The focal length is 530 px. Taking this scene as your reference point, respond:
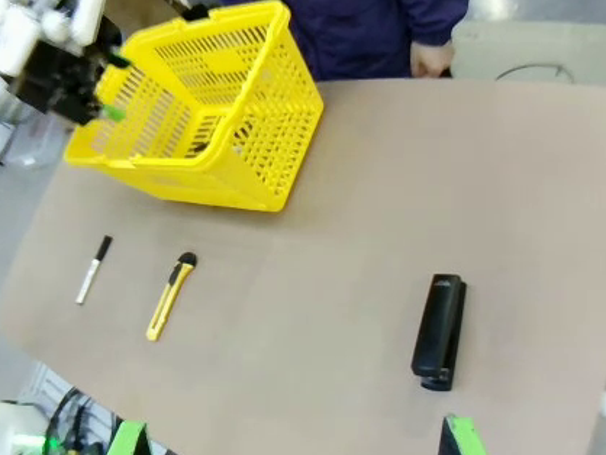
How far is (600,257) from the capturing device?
48.9 centimetres

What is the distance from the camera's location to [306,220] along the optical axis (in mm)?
708

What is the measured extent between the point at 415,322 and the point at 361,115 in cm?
32.3

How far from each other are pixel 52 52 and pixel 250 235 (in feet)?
1.209

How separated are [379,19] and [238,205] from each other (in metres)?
0.442

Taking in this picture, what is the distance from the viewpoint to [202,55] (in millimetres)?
792

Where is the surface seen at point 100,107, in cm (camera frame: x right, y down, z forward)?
(-25.6, -15.6, 62.7)

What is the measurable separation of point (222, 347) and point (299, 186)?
0.813 ft

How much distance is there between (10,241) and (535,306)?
3347 millimetres

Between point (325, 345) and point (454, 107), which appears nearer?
point (325, 345)

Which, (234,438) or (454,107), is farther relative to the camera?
(454,107)

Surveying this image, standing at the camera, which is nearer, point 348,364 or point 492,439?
point 492,439

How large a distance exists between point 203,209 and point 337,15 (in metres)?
0.412

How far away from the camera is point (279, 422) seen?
1.939ft

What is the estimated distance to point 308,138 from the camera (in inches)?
29.42

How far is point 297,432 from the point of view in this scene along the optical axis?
57.4 cm

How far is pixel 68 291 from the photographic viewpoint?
3.048ft

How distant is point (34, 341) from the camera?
36.54 inches

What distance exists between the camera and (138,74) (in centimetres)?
84.5

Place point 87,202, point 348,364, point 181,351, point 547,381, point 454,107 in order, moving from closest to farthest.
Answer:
point 547,381
point 348,364
point 454,107
point 181,351
point 87,202

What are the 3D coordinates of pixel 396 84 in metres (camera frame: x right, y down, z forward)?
(0.135, -0.208, 0.736)

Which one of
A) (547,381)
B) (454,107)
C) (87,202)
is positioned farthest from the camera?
(87,202)

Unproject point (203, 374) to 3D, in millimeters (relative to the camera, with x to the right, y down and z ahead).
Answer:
(-134, 197, 680)
